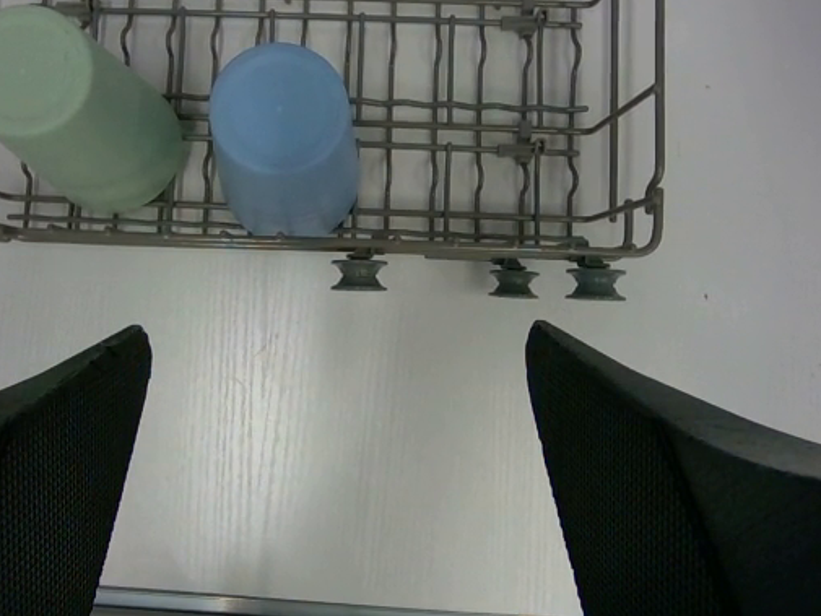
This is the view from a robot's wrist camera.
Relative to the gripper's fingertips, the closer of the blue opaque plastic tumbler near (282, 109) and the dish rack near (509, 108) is the blue opaque plastic tumbler.
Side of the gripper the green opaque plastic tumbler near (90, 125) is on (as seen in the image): left
